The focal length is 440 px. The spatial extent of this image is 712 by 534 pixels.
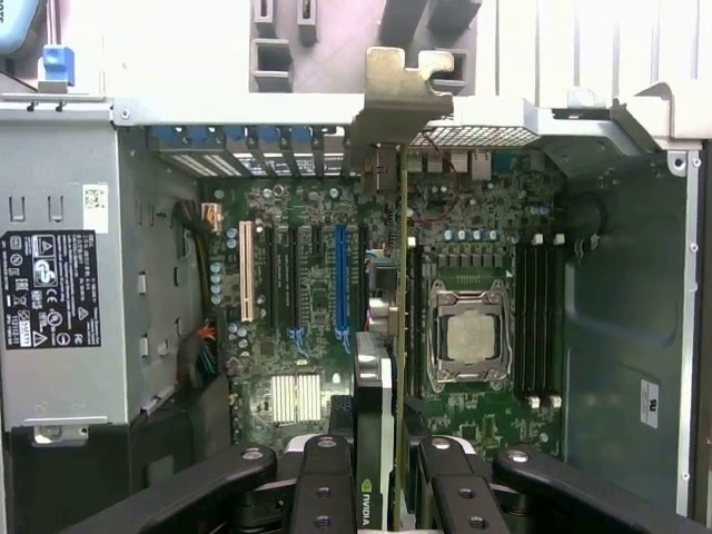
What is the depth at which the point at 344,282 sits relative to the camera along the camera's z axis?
1.272ft

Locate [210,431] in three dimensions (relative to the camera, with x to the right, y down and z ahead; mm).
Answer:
(-104, 115, 314)

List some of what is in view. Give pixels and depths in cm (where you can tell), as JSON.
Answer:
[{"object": "gpu", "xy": [385, 334]}, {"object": "processor socket", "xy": [466, 334], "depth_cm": 39.3}]

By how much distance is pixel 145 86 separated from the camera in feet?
1.285

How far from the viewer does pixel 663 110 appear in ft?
0.822

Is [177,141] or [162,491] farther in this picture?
[177,141]

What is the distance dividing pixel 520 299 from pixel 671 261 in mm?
143

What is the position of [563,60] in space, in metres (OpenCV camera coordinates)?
(0.200, -0.203, 0.416)

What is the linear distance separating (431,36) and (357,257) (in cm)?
21.7

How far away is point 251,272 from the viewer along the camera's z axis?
37.9 centimetres

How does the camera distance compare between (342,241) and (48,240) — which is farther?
(342,241)

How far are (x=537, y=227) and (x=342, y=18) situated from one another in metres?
0.262

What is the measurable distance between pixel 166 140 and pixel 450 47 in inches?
10.92

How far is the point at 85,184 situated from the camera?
9.18 inches

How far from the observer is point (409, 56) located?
40.4 centimetres

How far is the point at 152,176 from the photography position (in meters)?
0.281

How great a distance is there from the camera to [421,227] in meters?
0.392

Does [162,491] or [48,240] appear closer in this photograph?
[162,491]
